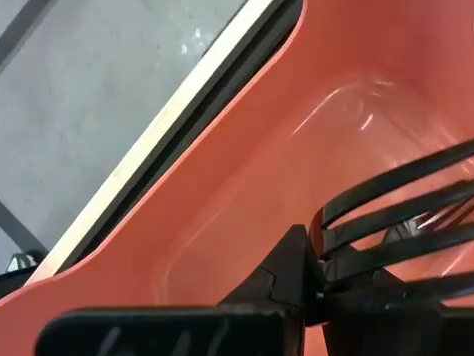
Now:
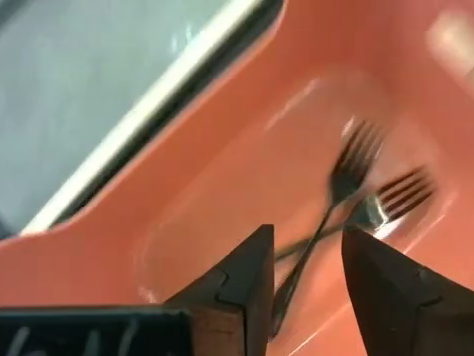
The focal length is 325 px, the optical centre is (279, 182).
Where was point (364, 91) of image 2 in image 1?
[393, 93]
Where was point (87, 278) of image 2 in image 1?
hidden
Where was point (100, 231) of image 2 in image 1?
[116, 265]
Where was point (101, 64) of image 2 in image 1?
[114, 75]
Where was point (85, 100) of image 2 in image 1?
[101, 112]
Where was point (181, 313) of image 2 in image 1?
on the gripper
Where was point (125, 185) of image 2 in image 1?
[138, 217]
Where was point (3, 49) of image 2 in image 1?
[21, 67]
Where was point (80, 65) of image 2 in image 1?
[94, 77]
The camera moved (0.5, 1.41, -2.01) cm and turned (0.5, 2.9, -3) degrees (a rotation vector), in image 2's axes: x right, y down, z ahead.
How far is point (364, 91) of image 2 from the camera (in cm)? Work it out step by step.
Match in image 1: (393, 93)
Lens distortion: small
Corrected for the turn = (393, 93) rotated by (-0.5, -2.9, 3) degrees = (379, 103)
Parallax in x = 379 - 364 = 15 px
Pixels from centre = 379 - 279 = 100 px
Depth = (focal length * move right - pixels from centre * move ahead) / parallax = (325 * 0.5 - 100 * (-2.01)) / 15 = (162.5 - (-201)) / 15 = 363.5 / 15 = 24.2 cm
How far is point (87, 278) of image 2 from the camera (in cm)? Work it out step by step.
Match in image 1: hidden, so can't triangulate
Depth ~ 20.9 cm
